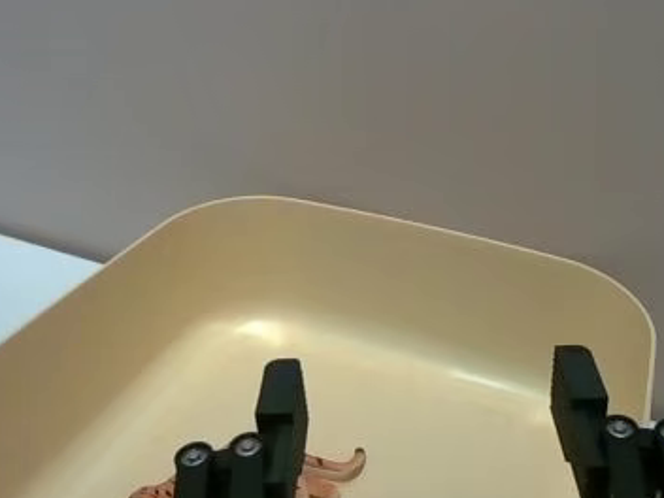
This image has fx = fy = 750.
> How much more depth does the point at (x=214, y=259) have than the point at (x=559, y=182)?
7.9 cm.
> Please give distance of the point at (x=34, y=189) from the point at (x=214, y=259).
16.4 cm.
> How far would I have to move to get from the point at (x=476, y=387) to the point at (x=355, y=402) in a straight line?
6.2 cm.
